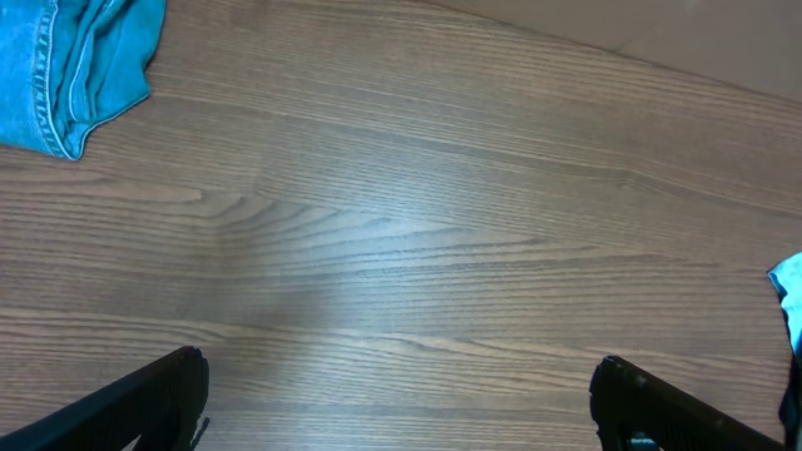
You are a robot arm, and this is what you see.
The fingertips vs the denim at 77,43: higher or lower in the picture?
lower

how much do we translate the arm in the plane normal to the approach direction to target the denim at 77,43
27.4 cm to the left, 6.2 cm up

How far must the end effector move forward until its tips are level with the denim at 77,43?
30.1 cm

